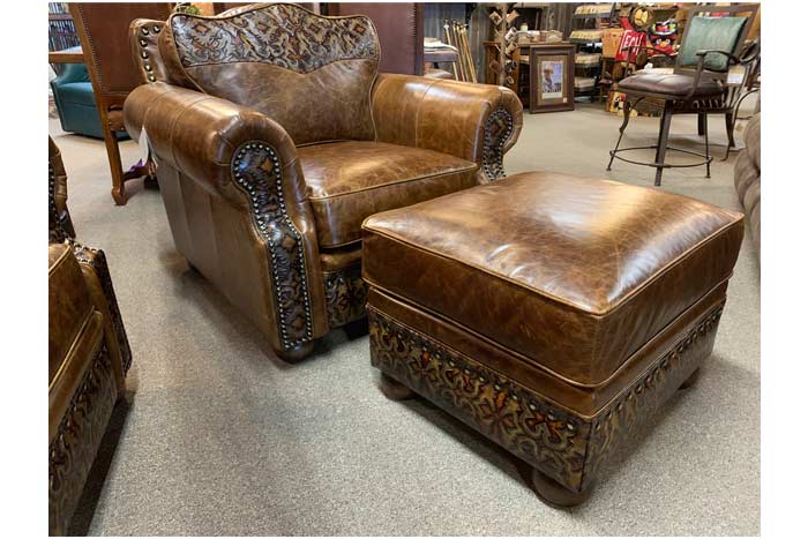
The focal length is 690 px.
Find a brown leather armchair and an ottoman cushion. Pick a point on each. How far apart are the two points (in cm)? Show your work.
Brown leather armchair: pixel (79, 354), depth ≈ 129.8 cm
Ottoman cushion: pixel (553, 266), depth ≈ 124.7 cm
Difference in the image plane ≈ 89.2 cm
Depth difference = 129.8 − 124.7 = 5.1 cm
Total distance = √(difference in the image plane² + depth difference²) = √(89.2² + 5.1²) = 89.3 cm
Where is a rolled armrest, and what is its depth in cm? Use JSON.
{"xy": [448, 118], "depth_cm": 203.0}
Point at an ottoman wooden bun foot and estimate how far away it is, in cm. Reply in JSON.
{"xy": [556, 491], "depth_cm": 134.1}
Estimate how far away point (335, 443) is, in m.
1.524
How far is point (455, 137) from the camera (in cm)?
201.5
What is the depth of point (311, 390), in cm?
170.3
